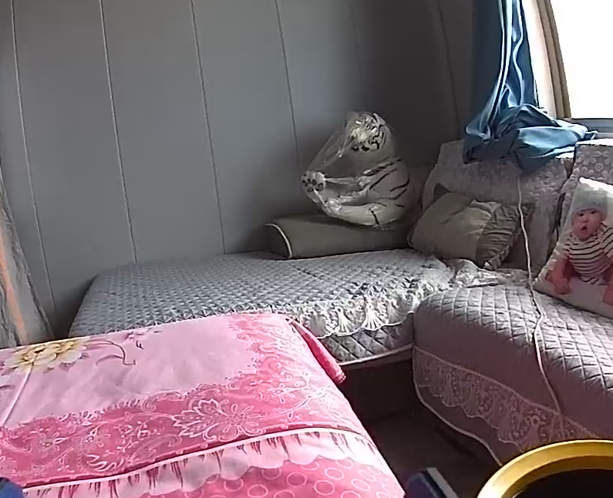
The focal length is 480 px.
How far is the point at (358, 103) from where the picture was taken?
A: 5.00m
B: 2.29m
B
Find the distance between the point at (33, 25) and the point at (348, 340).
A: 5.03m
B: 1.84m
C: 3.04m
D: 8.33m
B
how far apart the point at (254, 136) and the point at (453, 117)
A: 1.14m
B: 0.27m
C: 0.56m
A
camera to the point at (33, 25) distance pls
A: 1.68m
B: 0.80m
A
